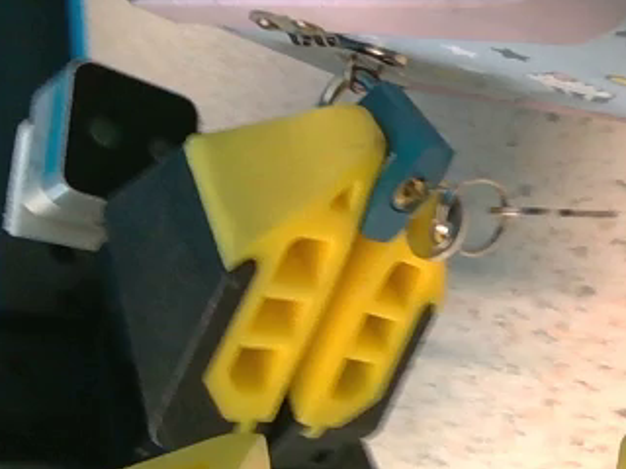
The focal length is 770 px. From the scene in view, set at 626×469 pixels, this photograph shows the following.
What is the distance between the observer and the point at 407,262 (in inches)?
6.41

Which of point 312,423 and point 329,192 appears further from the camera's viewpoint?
point 312,423

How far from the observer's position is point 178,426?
150 millimetres

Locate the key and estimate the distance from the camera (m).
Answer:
(437,223), 0.159 m

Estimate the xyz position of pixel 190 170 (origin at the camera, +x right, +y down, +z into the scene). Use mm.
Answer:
(-24, -13, 157)

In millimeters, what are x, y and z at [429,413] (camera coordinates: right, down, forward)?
(46, 69, 299)

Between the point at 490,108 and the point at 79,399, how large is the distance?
0.15 meters

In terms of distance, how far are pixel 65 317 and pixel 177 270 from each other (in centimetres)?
4.1

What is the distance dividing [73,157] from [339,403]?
0.322ft

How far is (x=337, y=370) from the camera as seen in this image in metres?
0.17

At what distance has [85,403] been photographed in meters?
0.17

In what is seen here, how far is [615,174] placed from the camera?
209mm

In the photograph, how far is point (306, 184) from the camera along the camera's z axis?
0.15 m

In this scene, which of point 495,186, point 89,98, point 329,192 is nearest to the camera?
point 329,192

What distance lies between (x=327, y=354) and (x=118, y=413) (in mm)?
45

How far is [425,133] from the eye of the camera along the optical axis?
0.15m

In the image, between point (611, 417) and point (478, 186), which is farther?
point (478, 186)

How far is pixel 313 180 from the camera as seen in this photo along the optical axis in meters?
0.15
